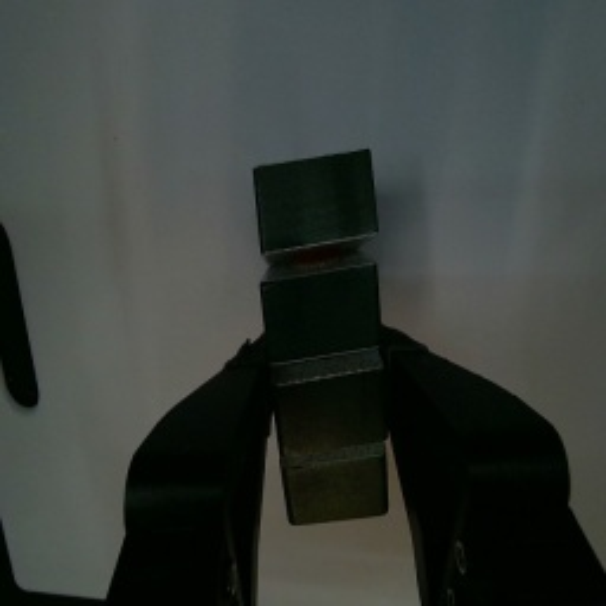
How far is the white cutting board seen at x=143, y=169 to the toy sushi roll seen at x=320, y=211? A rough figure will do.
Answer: ~11 centimetres
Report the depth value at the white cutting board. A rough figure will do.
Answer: ~18 centimetres
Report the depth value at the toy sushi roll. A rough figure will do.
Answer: ~11 centimetres
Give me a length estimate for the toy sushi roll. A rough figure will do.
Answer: ~3 centimetres
